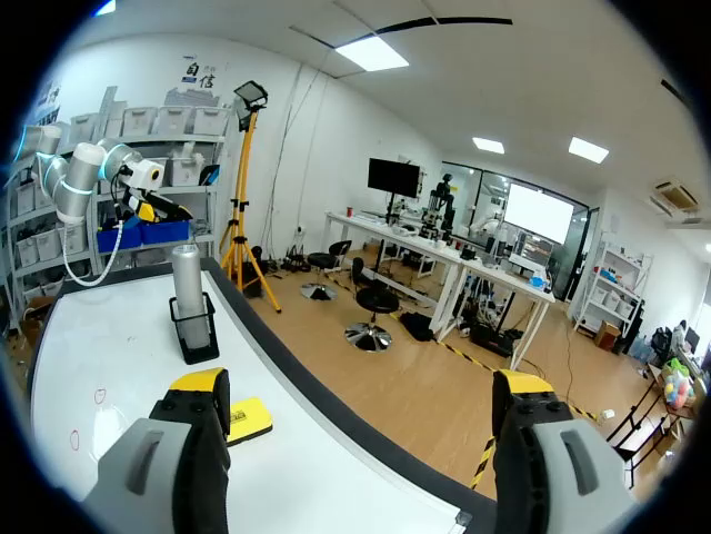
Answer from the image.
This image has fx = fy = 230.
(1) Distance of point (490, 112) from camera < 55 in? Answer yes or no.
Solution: no
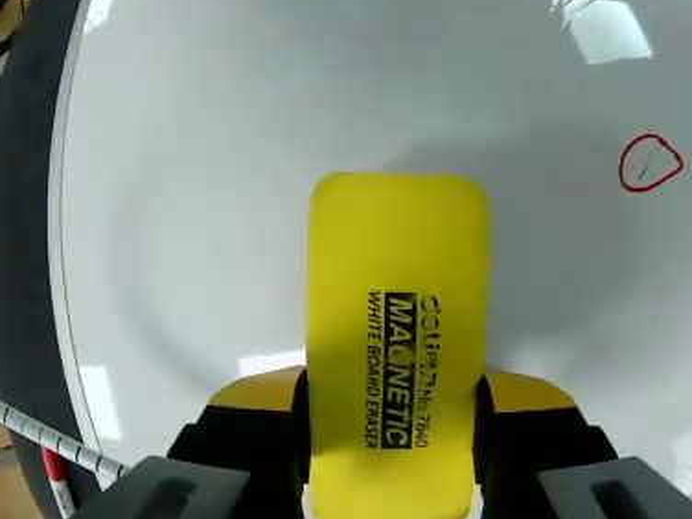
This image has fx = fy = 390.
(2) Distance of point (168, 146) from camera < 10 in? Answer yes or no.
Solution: yes
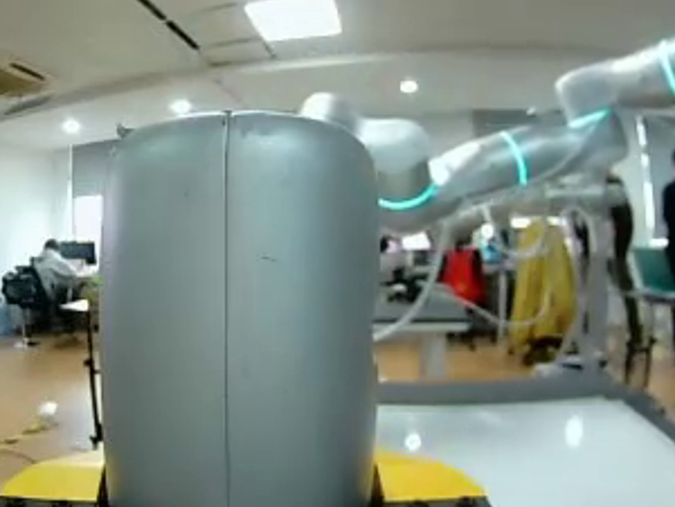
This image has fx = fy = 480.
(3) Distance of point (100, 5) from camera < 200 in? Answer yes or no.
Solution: yes
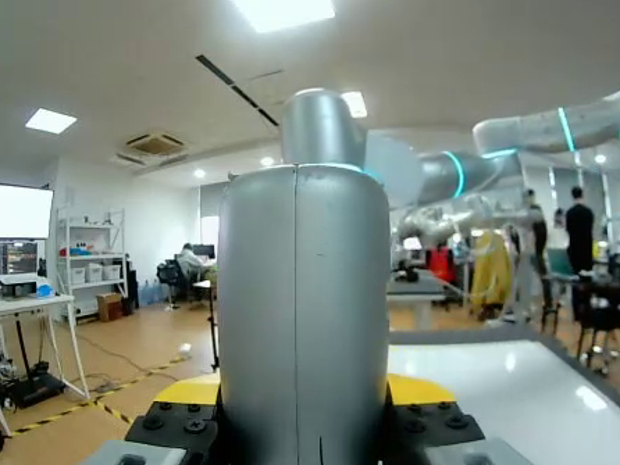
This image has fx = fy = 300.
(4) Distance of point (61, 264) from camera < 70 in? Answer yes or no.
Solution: no
